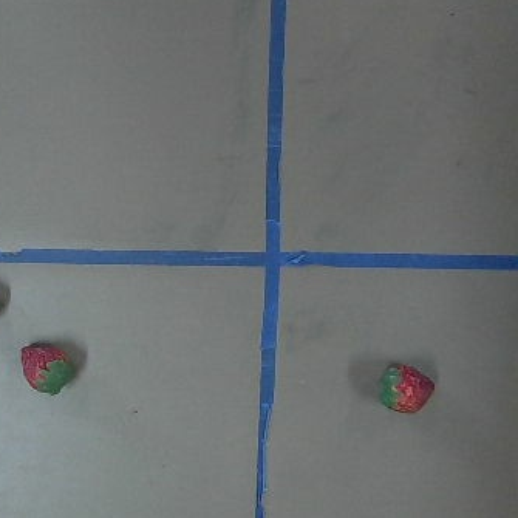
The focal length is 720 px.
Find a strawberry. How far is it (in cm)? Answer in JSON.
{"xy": [48, 368], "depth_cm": 47.3}
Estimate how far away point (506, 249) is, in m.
0.487
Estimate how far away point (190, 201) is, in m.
0.489
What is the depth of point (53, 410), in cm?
50.6
